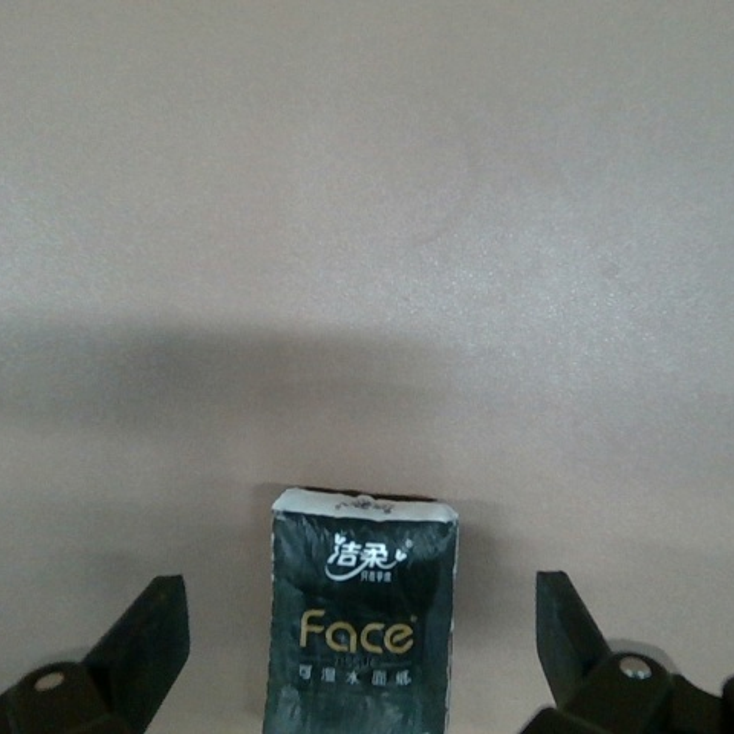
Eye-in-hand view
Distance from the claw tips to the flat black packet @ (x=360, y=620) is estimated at 1.0 cm.
